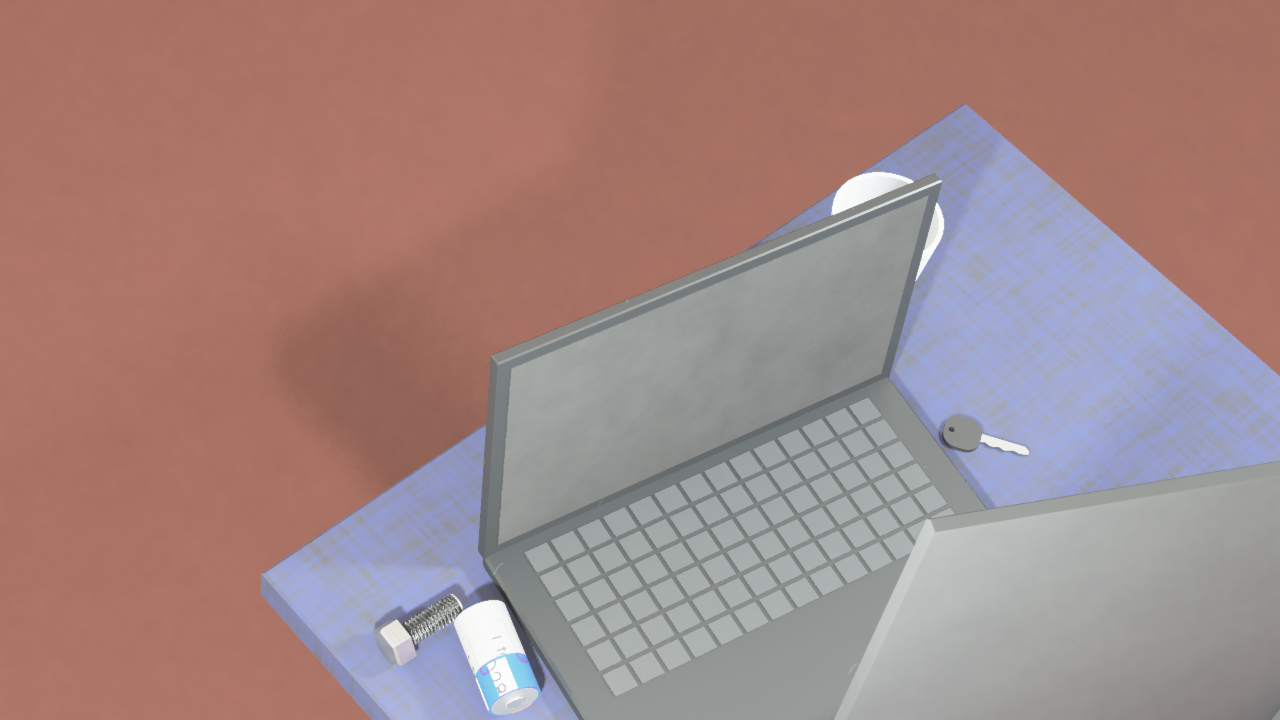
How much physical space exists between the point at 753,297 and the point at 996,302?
0.966ft

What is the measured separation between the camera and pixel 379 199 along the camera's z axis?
243.4 centimetres

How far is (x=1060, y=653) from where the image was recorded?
108.3cm

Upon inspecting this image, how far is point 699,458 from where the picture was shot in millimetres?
1523

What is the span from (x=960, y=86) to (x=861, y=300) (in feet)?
3.930

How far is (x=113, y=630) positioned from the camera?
211.7 cm

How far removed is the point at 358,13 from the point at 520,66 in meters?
0.186

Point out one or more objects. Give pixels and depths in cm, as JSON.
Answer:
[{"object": "laptop", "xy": [719, 477], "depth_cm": 151.9}, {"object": "battery", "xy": [497, 658], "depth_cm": 140.2}]

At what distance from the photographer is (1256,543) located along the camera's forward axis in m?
1.038

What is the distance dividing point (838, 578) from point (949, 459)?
125 millimetres

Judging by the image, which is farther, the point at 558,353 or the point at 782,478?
the point at 782,478

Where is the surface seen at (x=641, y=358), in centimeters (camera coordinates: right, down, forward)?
(0.1, -0.1, 139.6)

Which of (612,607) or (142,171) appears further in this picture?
(142,171)

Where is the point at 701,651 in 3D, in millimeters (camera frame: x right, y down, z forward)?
(37, 177, 1446)

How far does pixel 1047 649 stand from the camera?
3.528 ft

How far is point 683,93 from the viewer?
8.447ft

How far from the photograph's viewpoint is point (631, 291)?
2.412m

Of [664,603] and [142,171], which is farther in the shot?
[142,171]
